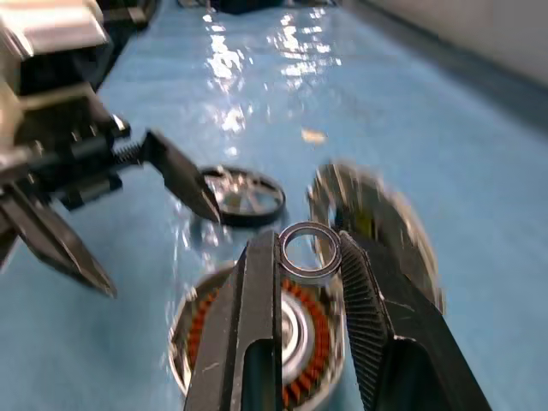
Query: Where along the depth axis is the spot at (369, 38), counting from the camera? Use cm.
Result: 76.9
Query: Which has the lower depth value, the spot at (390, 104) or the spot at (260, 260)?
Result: spot at (260, 260)
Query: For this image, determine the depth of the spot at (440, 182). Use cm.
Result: 35.4
